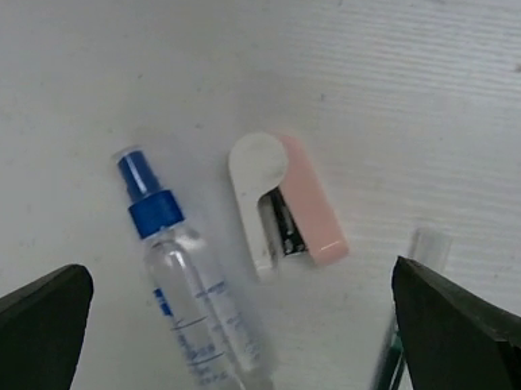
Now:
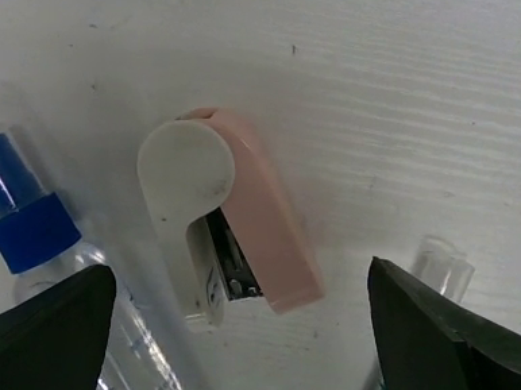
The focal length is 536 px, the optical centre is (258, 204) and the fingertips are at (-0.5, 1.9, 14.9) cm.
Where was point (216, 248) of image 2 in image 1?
[276, 218]
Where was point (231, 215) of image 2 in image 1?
[286, 193]
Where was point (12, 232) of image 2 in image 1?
[143, 211]
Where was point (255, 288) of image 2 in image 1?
[302, 245]
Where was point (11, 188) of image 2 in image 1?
[145, 182]
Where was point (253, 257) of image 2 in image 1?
[300, 222]
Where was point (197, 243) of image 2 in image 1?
[264, 214]
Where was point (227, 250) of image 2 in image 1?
[283, 221]
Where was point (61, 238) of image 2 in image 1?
[173, 216]
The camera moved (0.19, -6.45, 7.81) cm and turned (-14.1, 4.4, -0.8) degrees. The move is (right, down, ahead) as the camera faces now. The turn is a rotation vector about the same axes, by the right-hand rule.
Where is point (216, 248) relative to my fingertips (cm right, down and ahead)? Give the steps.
Same point in image 1: (276, 218)
Lens distortion: small
Corrected for the turn = (276, 218) rotated by (14.1, -4.4, 0.8) degrees = (235, 84)
Parallax in y = 84 - 248 = -164 px
Pixels from centre = 84 - 204 = -120 px
Depth = (focal length * move down - pixels from centre * move ahead) / parallax = (536 * (-6.45) - (-120) * 7.81) / (-164) = (-3457.2 - (-937.2)) / (-164) = -2520 / (-164) = 15.4 cm
Right of the camera = (x - centre x) * depth / focal length = (216 - 258) * 15.4 / 536 = -1.2 cm
Down from the camera = (y - centre y) * depth / focal length = (248 - 204) * 15.4 / 536 = 1.3 cm
Offset = (right, down, depth) - fingertips = (-1.2, 1.3, 15.4) - (-0.5, 1.9, 14.9) = (-0.7, -0.6, 0.5) cm
Between the fingers? maybe
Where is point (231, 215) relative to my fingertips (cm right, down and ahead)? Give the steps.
Same point in image 1: (286, 193)
Lens distortion: small
Corrected for the turn = (286, 193) rotated by (14.1, -4.4, 0.8) degrees = (246, 58)
Parallax in y = 58 - 215 = -157 px
Pixels from centre = 58 - 204 = -146 px
Depth = (focal length * move down - pixels from centre * move ahead) / parallax = (536 * (-6.45) - (-146) * 7.81) / (-157) = (-3457.2 - (-1140.26)) / (-157) = -2316.94 / (-157) = 14.8 cm
Right of the camera = (x - centre x) * depth / focal length = (231 - 258) * 14.8 / 536 = -0.7 cm
Down from the camera = (y - centre y) * depth / focal length = (215 - 204) * 14.8 / 536 = 0.3 cm
Offset = (right, down, depth) - fingertips = (-0.7, 0.3, 14.8) - (-0.5, 1.9, 14.9) = (-0.2, -1.6, -0.1) cm
Between the fingers? maybe
